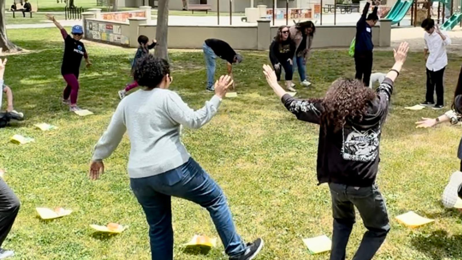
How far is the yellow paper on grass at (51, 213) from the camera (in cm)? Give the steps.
Edges: (36, 211), (72, 211)
Physical span ≈ 33.7 cm
Span in the image = 72 - 36 = 36 px
Focal length ≈ 550 px
Depth = focal length * physical span / span in the image = 550 * 33.7 / 36 = 514.9 cm
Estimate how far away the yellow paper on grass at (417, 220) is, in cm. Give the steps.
Edges: (395, 217), (433, 220)
Physical span ≈ 34.6 cm
Span in the image = sqrt((433 - 395)^2 + (220 - 217)^2) = 38 px
Depth = focal length * physical span / span in the image = 550 * 34.6 / 38 = 500.8 cm
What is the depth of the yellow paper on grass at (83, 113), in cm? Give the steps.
Edges: (74, 112), (93, 112)
Physical span ≈ 33.1 cm
Span in the image = 93 - 74 = 19 px
Depth = focal length * physical span / span in the image = 550 * 33.1 / 19 = 958.2 cm
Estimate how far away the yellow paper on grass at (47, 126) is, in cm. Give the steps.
Edges: (33, 125), (57, 127)
Physical span ≈ 36.6 cm
Span in the image = sqrt((57 - 33)^2 + (127 - 125)^2) = 24 px
Depth = focal length * physical span / span in the image = 550 * 36.6 / 24 = 838.8 cm
